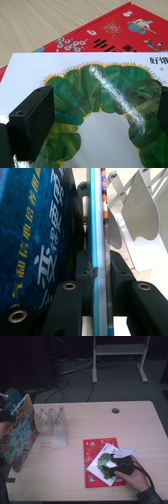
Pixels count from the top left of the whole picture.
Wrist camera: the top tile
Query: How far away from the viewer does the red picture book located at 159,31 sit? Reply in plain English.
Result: 17.0 cm or so.
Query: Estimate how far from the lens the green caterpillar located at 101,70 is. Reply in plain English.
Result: Estimated at 12.6 cm.
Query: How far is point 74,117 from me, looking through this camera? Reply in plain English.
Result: That's 10.4 cm.
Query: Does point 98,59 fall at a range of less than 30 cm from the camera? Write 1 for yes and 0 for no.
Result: 1
